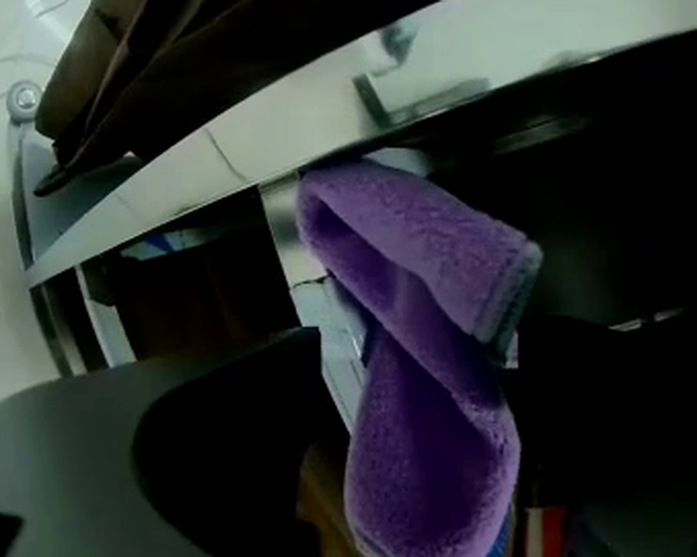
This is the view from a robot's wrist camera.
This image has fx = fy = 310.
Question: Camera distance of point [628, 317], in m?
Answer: Roughly 0.401 metres

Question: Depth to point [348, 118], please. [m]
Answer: Roughly 0.086 metres

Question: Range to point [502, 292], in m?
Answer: Roughly 0.075 metres

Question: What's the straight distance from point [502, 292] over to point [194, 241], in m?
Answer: Roughly 0.394 metres

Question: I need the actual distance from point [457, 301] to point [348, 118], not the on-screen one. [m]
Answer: Roughly 0.063 metres

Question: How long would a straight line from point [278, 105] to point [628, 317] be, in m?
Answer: Roughly 0.582 metres

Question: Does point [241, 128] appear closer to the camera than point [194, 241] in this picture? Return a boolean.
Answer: True

